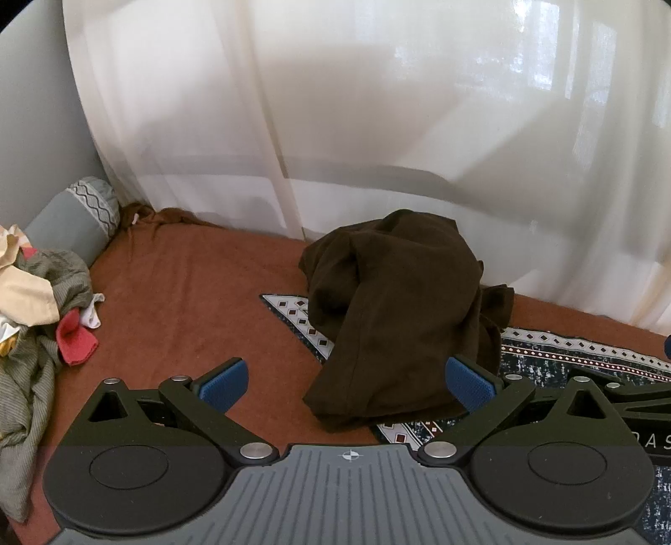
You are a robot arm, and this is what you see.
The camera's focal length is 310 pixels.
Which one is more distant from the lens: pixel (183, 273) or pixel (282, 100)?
Pixel (183, 273) is further away.
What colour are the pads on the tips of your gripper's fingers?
Blue
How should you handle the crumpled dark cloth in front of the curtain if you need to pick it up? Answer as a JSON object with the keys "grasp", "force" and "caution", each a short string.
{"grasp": "pinch a raised fold near the top of the cloth", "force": "gentle but firm enough that the fabric doesn't slip", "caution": "lift slowly and avoid catching the patterned cloth underneath or the curtain behind"}
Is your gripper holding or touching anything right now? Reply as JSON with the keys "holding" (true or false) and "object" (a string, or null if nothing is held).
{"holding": false, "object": null}
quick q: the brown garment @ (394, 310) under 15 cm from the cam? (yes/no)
No
